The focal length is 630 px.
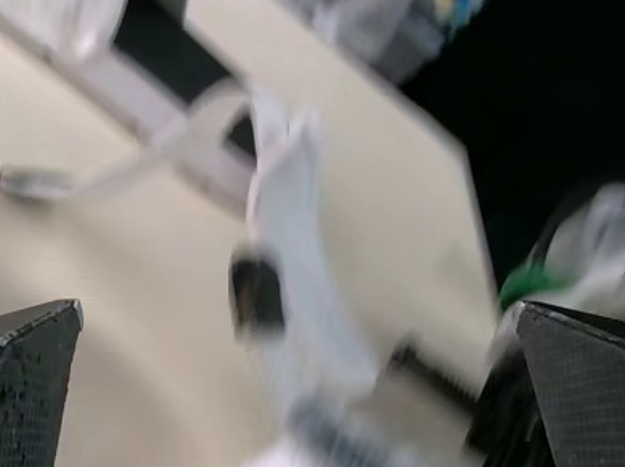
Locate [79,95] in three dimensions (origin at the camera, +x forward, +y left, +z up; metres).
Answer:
(0.284, 0.106, 0.063)

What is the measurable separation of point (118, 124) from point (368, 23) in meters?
0.66

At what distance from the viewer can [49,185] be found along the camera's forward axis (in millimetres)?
230

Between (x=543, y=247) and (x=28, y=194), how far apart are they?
0.20 meters

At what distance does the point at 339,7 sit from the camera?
34.15 inches

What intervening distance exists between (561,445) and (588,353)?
0.02m

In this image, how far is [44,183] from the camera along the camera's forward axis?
22.8cm

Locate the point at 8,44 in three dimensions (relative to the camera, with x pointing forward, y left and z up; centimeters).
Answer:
(27.3, 13.5, 8.5)

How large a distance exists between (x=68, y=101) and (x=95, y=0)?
45 millimetres

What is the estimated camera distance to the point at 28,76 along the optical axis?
0.880 feet

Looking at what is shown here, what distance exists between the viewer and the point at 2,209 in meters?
0.21

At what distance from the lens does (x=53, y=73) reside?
11.09 inches

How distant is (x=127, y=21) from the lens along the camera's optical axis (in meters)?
0.30

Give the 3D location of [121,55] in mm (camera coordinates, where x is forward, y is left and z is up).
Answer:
(279, 85, 79)

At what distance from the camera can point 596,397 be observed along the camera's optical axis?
8.3cm

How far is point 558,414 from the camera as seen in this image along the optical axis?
3.72 inches
